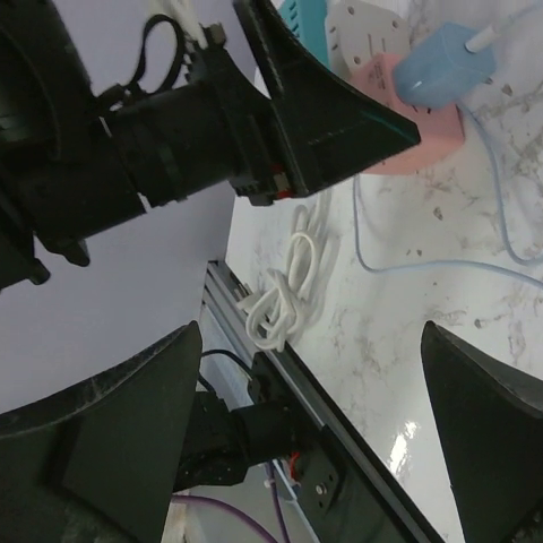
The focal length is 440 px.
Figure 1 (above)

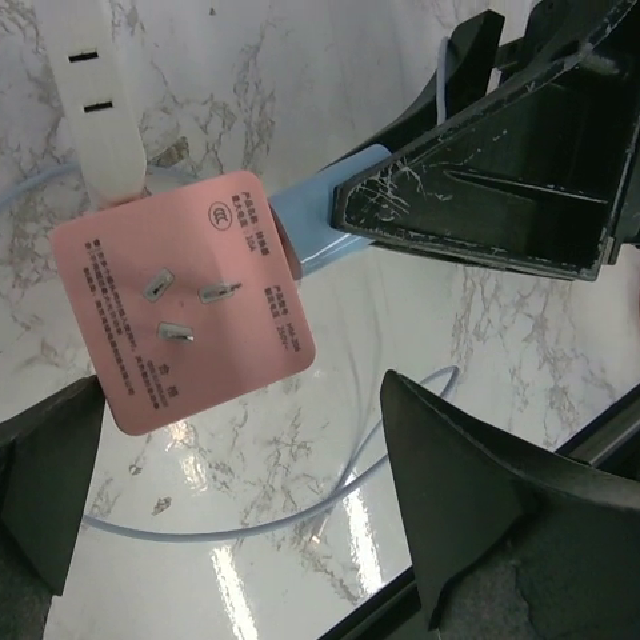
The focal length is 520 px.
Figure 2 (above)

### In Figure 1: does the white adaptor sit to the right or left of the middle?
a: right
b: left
a

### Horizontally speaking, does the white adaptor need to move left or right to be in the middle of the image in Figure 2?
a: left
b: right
b

